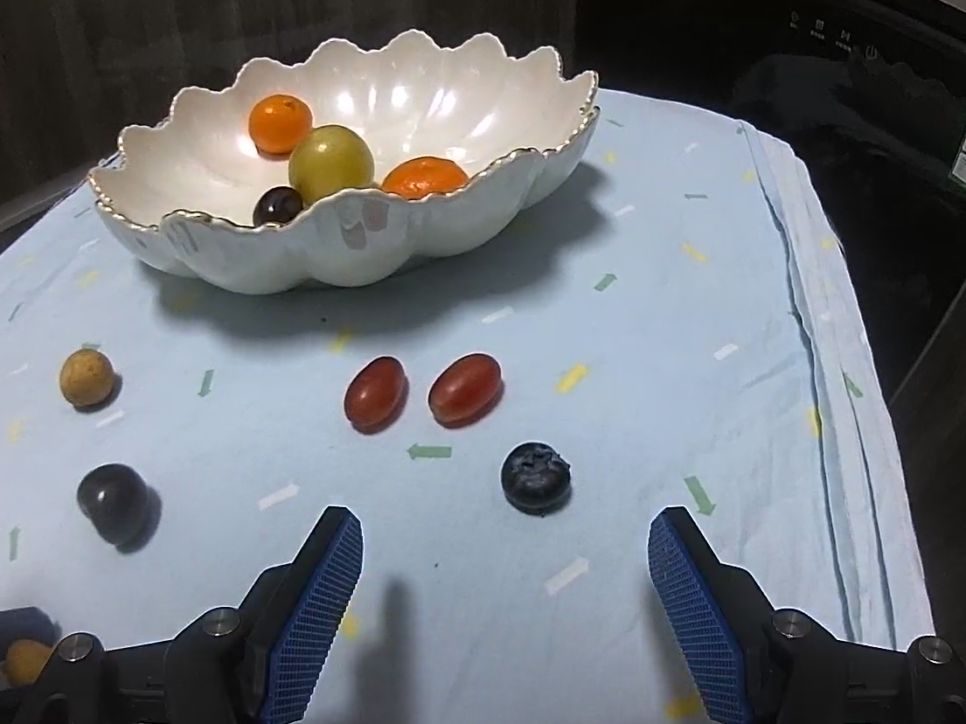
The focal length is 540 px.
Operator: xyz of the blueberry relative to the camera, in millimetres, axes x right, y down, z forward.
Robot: (10, 31, 159)
